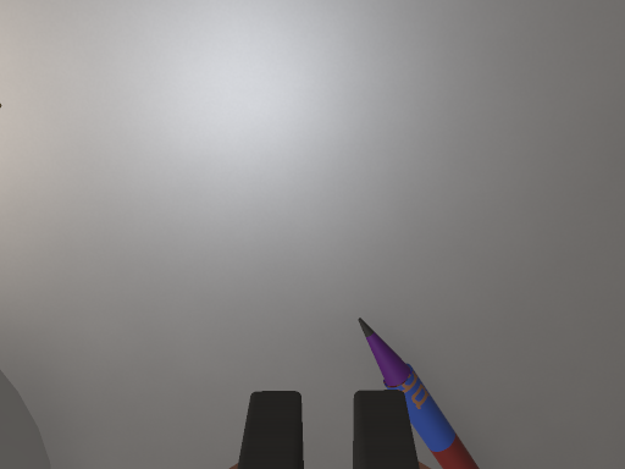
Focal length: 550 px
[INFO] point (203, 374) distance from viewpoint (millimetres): 185
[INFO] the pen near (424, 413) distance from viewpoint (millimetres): 174
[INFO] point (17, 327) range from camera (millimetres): 182
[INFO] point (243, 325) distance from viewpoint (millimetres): 177
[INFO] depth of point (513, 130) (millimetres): 148
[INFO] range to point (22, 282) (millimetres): 175
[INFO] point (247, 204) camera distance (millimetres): 160
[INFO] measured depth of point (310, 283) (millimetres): 170
